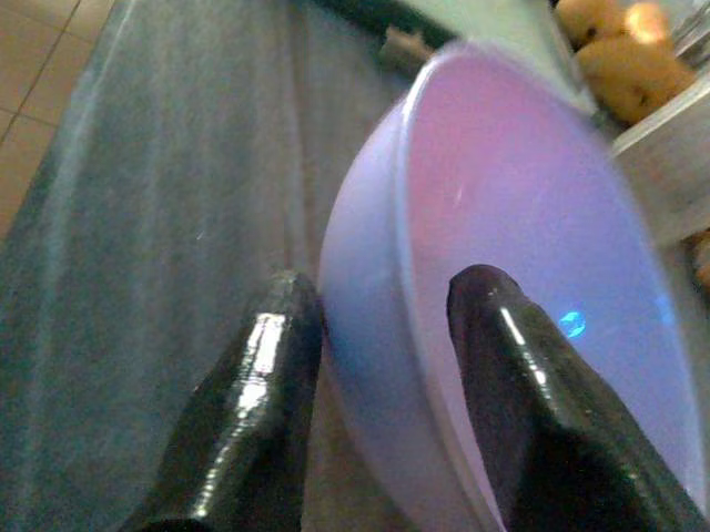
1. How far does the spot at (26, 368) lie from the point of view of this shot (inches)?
It's 3.6 inches away.
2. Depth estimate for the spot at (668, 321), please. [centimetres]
Its depth is about 17.4 centimetres.
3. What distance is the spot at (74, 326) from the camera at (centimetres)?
9.9 centimetres or so.
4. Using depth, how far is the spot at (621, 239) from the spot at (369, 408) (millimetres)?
approx 145 millimetres
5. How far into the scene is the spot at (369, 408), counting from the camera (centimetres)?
It's 8.7 centimetres away.
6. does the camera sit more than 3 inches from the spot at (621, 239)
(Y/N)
Y.
